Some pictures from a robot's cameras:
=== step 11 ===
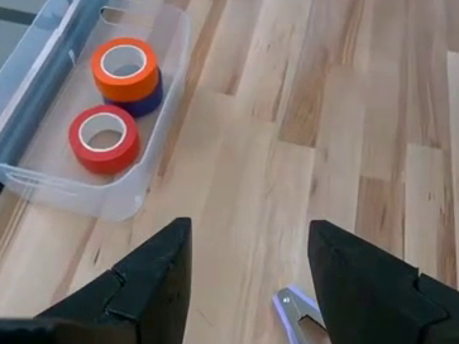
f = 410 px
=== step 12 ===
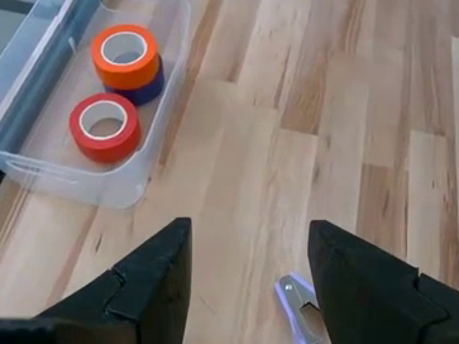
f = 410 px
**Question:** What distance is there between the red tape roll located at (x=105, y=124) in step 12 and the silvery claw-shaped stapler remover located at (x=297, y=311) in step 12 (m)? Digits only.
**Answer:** 0.24

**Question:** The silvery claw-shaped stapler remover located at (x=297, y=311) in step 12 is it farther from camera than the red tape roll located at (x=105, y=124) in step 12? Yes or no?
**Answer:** No.

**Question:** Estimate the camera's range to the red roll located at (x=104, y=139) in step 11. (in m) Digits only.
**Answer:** 0.39

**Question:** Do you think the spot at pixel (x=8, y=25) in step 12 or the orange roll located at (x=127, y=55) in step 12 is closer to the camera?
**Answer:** orange roll located at (x=127, y=55) in step 12

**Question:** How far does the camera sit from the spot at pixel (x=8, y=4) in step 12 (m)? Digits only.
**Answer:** 1.69

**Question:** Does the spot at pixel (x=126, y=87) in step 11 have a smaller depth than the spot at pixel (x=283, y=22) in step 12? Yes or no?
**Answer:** Yes.

